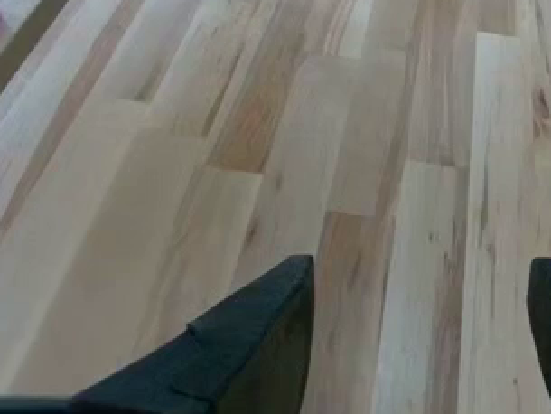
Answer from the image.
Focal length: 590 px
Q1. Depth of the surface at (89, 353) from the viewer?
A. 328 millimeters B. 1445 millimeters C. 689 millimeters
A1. A

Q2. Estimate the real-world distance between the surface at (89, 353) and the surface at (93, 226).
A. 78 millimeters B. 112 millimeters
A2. A

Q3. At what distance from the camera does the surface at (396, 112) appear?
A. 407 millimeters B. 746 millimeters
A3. A

